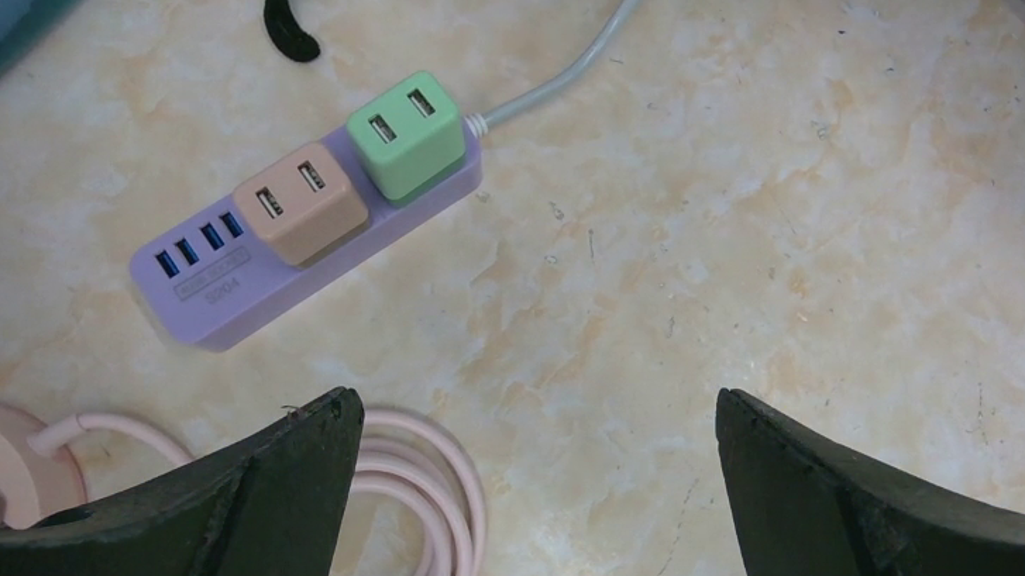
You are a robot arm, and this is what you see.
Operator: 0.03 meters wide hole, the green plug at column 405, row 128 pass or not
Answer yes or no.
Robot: no
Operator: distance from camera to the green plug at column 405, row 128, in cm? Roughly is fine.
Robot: roughly 23 centimeters
